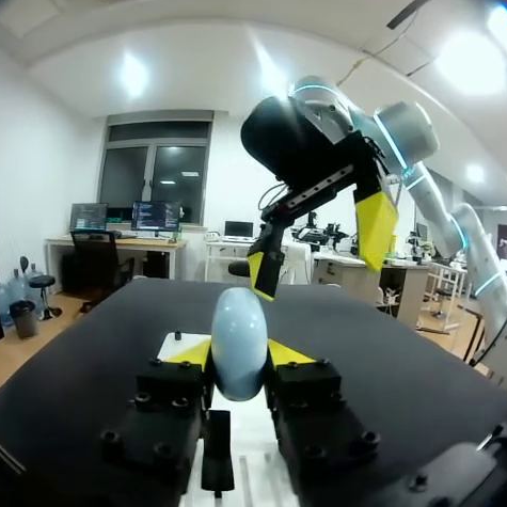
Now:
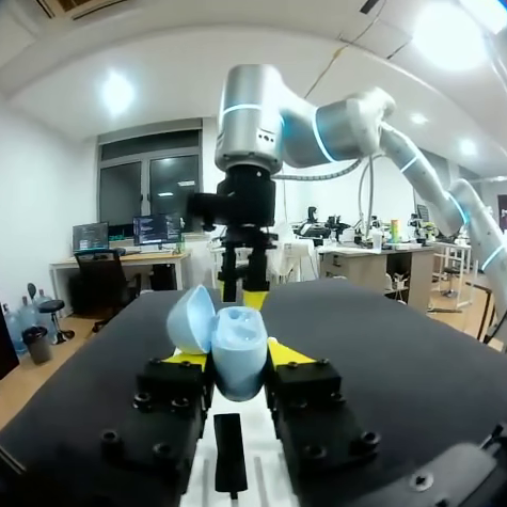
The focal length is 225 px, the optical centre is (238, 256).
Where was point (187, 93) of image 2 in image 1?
[202, 84]
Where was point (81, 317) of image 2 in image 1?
[70, 296]
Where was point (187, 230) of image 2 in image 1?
[185, 220]
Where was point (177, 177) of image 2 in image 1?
[182, 167]
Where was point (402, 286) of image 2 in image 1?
[393, 301]
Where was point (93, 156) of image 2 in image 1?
[101, 136]
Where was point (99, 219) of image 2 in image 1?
[99, 199]
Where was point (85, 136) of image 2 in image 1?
[96, 115]
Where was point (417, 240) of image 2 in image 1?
[413, 258]
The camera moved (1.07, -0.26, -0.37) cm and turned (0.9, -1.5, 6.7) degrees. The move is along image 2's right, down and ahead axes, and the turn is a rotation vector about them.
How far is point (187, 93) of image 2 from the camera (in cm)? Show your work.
In image 1: (202, 84)
Lens distortion: too large to triangulate
Estimated depth ≈ 194.9 cm
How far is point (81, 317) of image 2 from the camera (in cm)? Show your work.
In image 1: (70, 296)
Lens distortion: too large to triangulate
Estimated depth ≈ 209.3 cm
